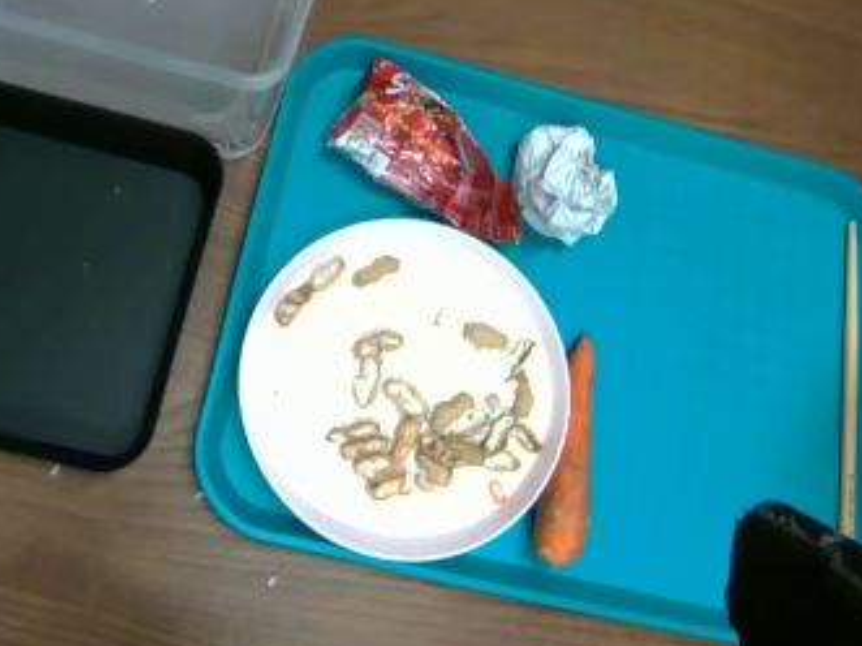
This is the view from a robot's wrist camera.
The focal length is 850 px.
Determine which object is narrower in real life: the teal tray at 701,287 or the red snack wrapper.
The red snack wrapper

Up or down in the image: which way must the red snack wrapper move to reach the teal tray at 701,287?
Down

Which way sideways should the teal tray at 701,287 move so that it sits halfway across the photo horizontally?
Left

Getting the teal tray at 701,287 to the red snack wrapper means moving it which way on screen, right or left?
Left

